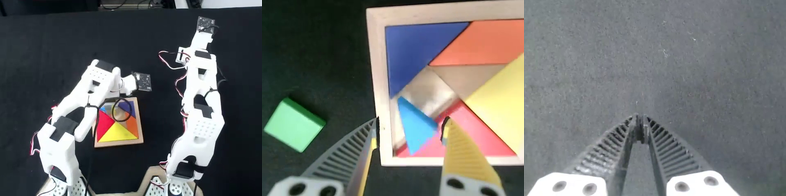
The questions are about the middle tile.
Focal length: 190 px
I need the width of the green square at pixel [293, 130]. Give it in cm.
3.6
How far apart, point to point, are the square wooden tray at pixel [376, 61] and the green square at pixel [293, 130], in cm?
8.7
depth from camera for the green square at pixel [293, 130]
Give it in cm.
14.7
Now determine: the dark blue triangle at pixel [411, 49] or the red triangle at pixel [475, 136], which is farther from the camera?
red triangle
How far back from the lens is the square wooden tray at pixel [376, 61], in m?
0.125
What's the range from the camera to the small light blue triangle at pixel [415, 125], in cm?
13.3
